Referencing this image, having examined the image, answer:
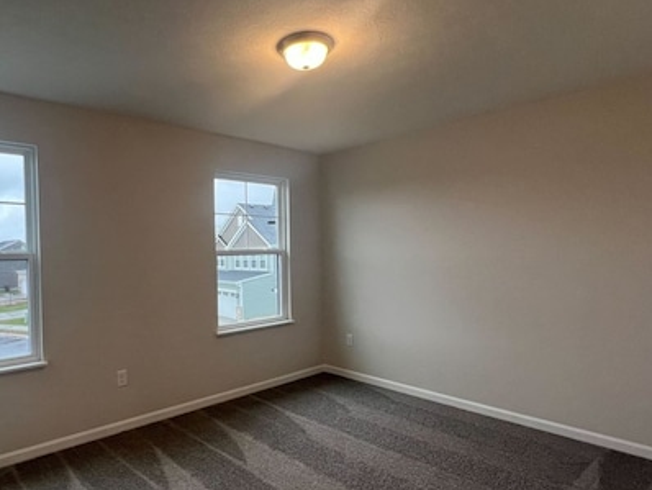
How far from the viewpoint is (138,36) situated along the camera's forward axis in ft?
6.63

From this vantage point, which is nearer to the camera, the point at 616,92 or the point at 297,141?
the point at 616,92

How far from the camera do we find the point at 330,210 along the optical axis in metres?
4.72

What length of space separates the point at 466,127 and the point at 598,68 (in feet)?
3.31

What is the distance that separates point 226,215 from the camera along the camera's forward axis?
3.95 m

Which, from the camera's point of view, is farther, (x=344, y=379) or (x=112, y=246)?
(x=344, y=379)

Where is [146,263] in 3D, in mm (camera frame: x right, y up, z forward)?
(-1391, -140, 3232)

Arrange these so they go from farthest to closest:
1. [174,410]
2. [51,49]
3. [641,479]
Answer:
1. [174,410]
2. [641,479]
3. [51,49]

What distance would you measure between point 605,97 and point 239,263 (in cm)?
292

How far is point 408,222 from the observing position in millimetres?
4155

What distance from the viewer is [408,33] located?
2269mm

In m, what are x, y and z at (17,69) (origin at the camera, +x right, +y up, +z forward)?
(-1.70, 0.97, 2.22)

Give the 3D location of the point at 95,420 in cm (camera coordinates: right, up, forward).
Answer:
(-164, -125, 289)

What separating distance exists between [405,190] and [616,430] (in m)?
2.26

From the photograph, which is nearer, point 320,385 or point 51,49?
point 51,49

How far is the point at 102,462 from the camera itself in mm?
2544

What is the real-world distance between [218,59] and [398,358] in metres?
3.02

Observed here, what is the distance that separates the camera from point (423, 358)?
4.07 m

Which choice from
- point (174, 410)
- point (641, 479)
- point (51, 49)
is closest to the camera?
point (51, 49)

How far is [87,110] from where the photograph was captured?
9.50 ft

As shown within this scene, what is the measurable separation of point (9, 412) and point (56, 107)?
6.58ft

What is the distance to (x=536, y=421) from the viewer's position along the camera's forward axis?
350 cm

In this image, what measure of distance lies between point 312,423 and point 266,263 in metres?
1.62
